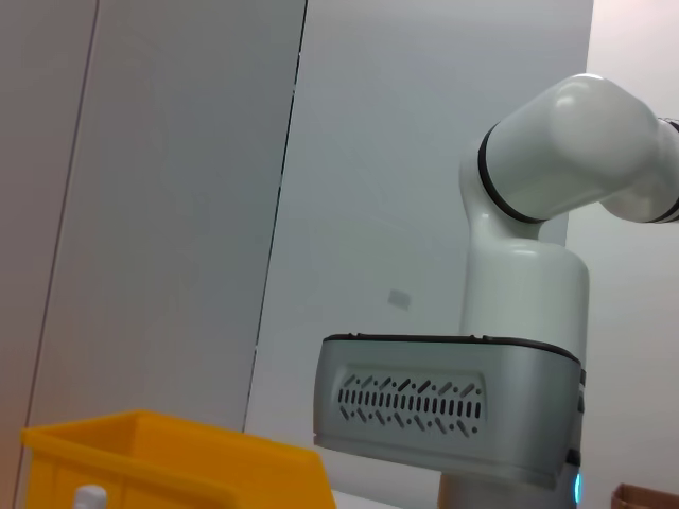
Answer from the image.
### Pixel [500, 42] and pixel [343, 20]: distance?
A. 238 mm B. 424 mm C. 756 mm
A.

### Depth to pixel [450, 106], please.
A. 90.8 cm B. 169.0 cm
A.

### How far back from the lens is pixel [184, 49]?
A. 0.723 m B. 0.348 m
A.

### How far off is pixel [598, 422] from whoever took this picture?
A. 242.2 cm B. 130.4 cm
A.

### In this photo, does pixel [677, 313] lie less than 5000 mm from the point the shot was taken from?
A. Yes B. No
A.

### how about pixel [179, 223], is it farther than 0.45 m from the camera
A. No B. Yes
B.

